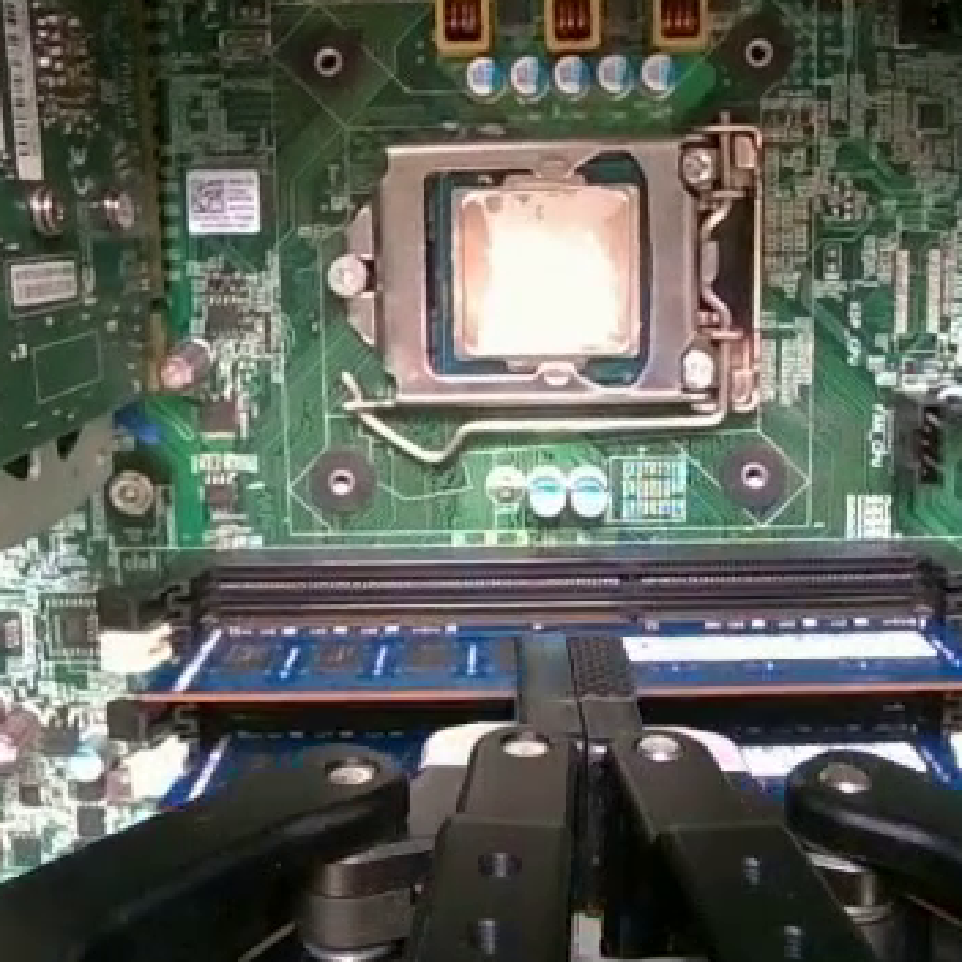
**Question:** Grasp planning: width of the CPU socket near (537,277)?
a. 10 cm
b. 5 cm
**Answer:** b

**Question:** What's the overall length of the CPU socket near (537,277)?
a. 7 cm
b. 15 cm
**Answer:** a

